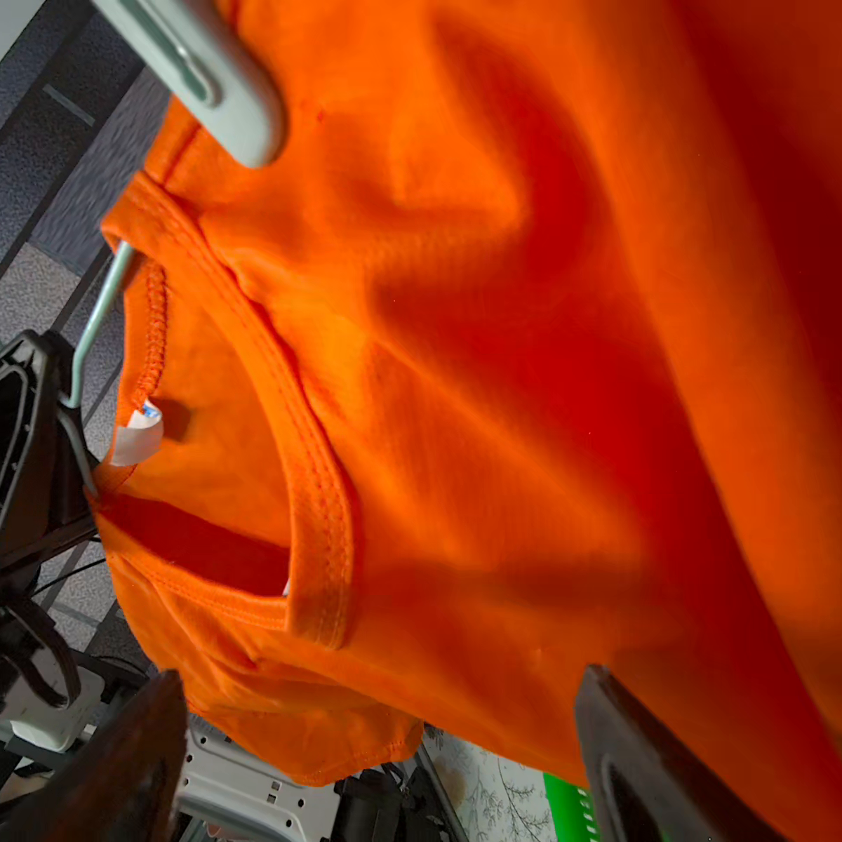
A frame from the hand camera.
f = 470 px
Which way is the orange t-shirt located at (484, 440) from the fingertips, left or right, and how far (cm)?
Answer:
2.0 cm to the right
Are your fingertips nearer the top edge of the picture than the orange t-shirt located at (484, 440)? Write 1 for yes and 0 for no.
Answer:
0
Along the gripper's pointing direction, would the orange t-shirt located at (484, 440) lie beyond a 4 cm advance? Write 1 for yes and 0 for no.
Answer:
0
